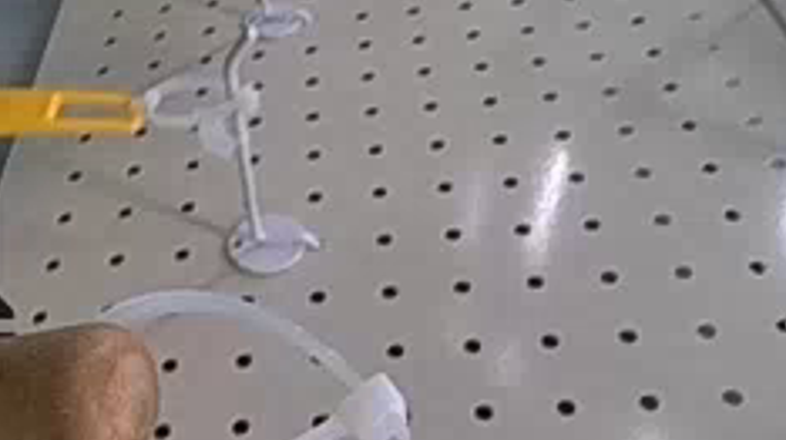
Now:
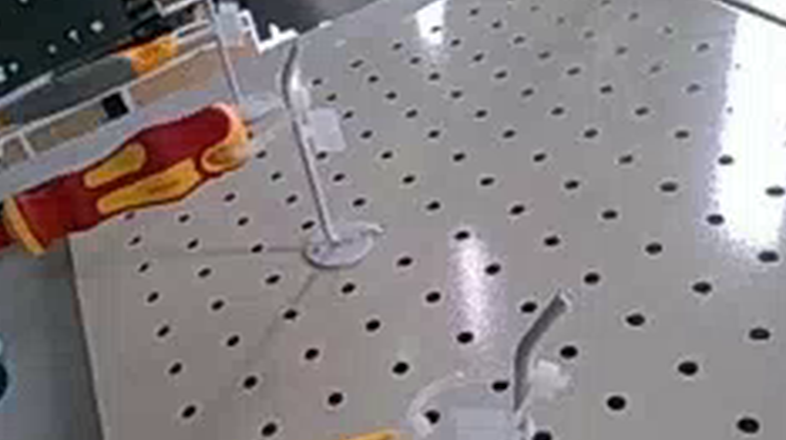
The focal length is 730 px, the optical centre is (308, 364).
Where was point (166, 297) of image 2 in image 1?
[126, 17]
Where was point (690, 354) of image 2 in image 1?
[454, 180]
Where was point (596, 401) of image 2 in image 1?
[368, 188]
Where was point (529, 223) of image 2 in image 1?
[420, 53]
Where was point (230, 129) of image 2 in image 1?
out of view
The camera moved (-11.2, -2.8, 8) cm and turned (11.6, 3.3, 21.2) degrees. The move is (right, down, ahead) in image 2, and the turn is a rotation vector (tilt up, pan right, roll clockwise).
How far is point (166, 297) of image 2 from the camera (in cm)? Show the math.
Match in image 1: (126, 17)
Lens distortion: small
With the camera's turn undone = (126, 17) rotated by (-11.6, -3.3, -21.2) degrees = (11, 267)
Parallax in x = 11 − 166 = -155 px
Pixels from centre = 11 − 308 = -297 px
Depth = (focal length × move right − pixels from centre × move ahead) ÷ parallax = (730 × (-11.2) − (-297) × 8) ÷ (-155) = (-8176 − (-2376)) ÷ (-155) = -5800 ÷ (-155) = 37.4 cm
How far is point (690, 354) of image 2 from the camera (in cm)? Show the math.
Match in image 1: (454, 180)
Lens distortion: small
With the camera's turn undone = (454, 180) rotated by (-11.6, -3.3, -21.2) degrees = (361, 298)
Parallax in x = 361 − 690 = -329 px
Pixels from centre = 361 − 308 = 53 px
Depth = (focal length × move right − pixels from centre × move ahead) ÷ parallax = (730 × (-11.2) − 53 × 8) ÷ (-329) = (-8176 − 424) ÷ (-329) = -8600 ÷ (-329) = 26.1 cm
